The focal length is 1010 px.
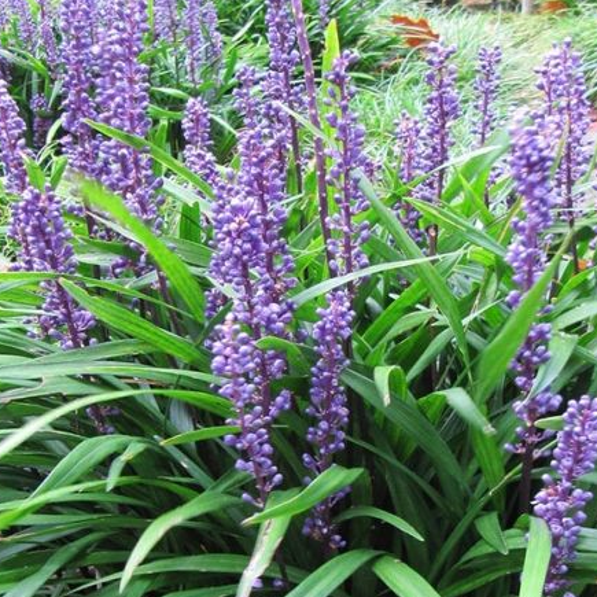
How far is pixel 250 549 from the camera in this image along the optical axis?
2.12m

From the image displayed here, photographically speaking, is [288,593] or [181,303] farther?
[181,303]

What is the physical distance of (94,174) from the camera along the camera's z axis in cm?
247

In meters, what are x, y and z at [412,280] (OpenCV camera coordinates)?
(0.27, -0.04, 2.35)

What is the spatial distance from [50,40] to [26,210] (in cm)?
337

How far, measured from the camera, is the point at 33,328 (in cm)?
247

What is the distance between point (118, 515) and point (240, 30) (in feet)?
15.2

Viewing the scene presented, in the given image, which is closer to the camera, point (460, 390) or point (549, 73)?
point (460, 390)

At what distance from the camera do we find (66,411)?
1.76 m

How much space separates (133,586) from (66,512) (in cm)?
26

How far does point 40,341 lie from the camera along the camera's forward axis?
7.97 ft

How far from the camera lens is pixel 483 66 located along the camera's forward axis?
2.87m

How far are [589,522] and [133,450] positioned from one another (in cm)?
93

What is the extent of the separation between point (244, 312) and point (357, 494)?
52cm

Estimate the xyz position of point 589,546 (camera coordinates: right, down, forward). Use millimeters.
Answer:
(529, 451, 1780)

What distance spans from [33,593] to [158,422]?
0.45m

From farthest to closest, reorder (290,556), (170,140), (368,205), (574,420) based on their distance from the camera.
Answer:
(170,140) → (368,205) → (290,556) → (574,420)

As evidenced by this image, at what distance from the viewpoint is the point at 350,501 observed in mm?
2193

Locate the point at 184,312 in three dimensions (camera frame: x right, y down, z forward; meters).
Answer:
(-0.26, 0.03, 2.31)

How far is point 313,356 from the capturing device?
2.11 metres

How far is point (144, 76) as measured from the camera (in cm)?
247

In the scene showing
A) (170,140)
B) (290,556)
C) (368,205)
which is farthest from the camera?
(170,140)
